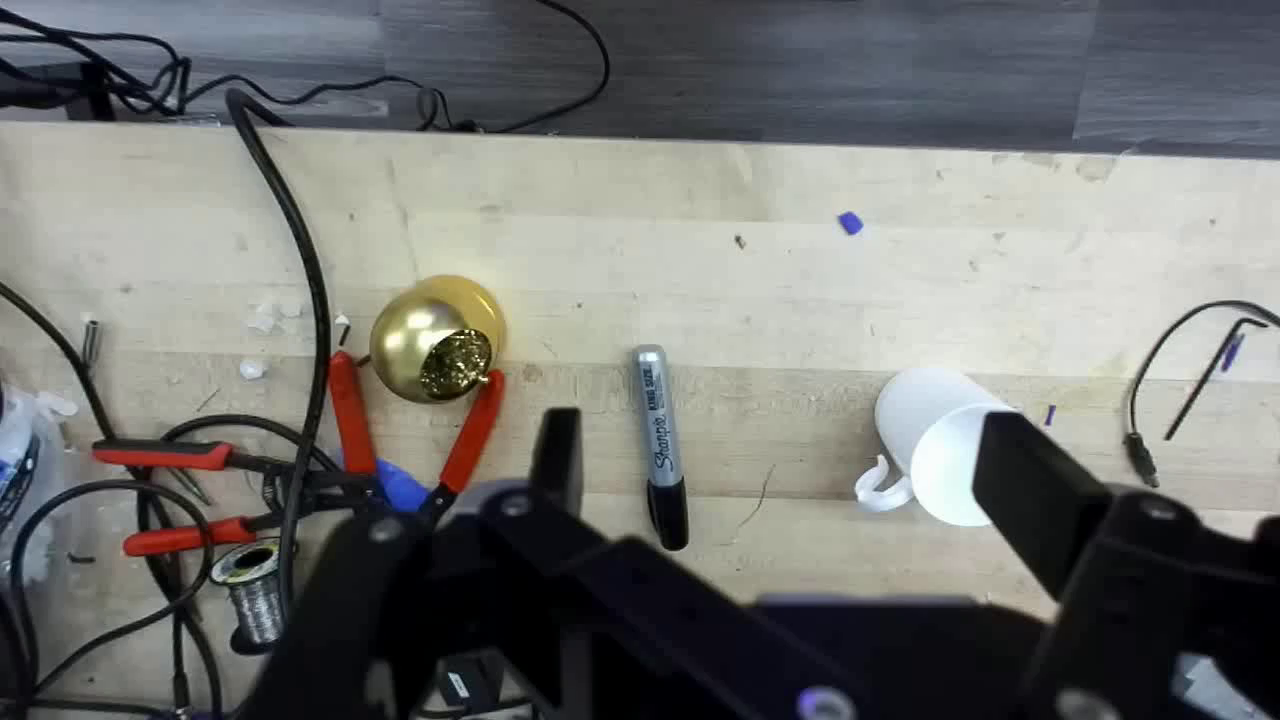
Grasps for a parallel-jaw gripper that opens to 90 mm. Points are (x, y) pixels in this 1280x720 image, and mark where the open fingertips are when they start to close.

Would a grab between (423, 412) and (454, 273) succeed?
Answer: Yes

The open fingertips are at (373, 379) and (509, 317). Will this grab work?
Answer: Yes

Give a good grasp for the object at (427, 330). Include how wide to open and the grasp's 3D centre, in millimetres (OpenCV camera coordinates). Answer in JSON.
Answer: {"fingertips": [[375, 290], [497, 392]], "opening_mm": 88, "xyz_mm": [-118, -11, 419]}

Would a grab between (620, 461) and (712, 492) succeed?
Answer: Yes

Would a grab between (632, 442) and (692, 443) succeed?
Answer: Yes

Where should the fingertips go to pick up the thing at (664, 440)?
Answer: [[632, 449], [694, 444]]

